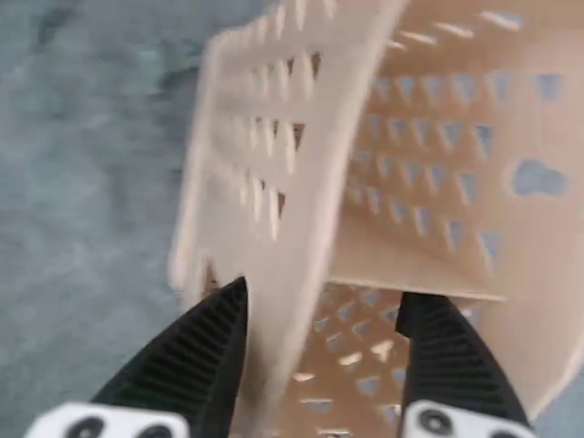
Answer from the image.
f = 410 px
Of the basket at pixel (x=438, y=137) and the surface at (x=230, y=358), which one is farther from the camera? The basket at pixel (x=438, y=137)
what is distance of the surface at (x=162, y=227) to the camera 8.8 inches
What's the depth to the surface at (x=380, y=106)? 7.8 inches
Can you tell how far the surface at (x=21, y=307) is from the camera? 8.4 inches
